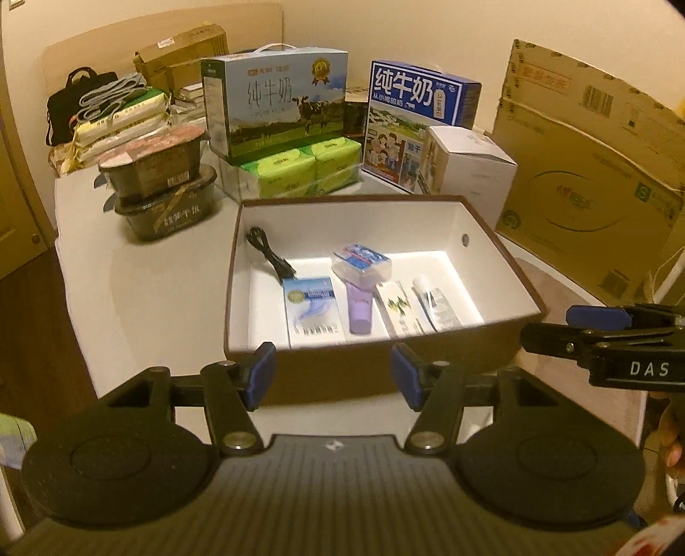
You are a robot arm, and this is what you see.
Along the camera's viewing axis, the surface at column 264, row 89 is 0.495 meters out.
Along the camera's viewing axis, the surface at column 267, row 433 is 0.310 meters out.
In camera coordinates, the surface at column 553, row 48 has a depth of 0.705 meters.
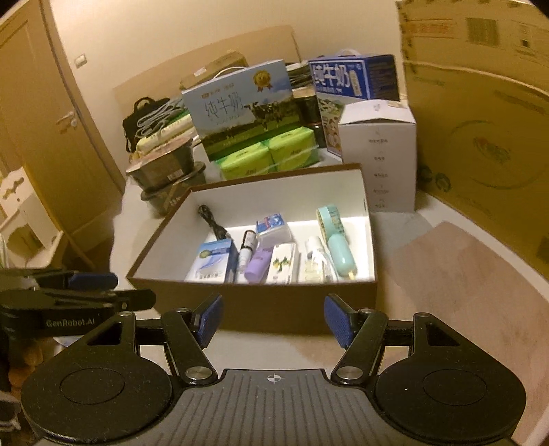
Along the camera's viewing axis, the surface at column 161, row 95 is 1.429 meters out.
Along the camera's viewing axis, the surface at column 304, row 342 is 0.319 meters out.
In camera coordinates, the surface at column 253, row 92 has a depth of 0.600 meters.
